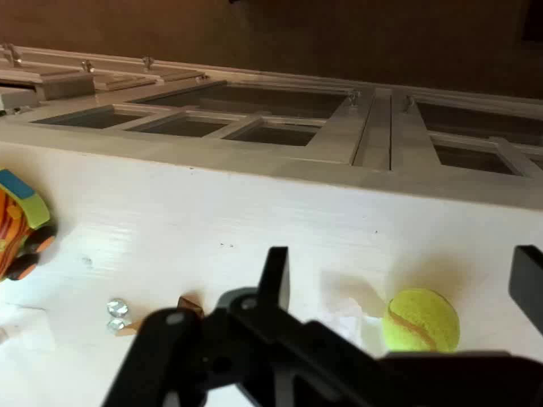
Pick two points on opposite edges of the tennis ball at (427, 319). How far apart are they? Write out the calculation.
Real span ~ 6.4 cm
Edge pixels: (381, 319), (459, 320)
Span in the image = sqrt((459 - 381)**2 + (320 - 319)**2) = 78 px
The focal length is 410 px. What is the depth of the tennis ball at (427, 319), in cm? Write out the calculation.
Distance = focal length * real span / span in the image = 410 * 6.4 / 78 = 33.6 cm
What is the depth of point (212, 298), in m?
0.406
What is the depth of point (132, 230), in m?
0.389
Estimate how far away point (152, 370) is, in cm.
8.9
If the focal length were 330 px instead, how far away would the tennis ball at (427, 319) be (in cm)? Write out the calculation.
Distance = focal length * real span / span in the image = 330 * 6.4 / 78 = 27.1 cm
